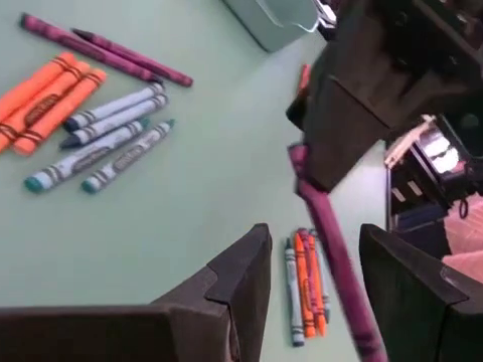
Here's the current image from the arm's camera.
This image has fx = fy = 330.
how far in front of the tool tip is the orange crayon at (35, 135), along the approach Roughly 7.9 cm.
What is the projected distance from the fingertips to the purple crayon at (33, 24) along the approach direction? Roughly 12.6 cm.
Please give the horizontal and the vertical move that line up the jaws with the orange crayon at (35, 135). 14.8 cm left, 2.0 cm up.
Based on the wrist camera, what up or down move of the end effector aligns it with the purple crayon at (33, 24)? 8.0 cm up.
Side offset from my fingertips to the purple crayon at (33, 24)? 16.8 cm left.
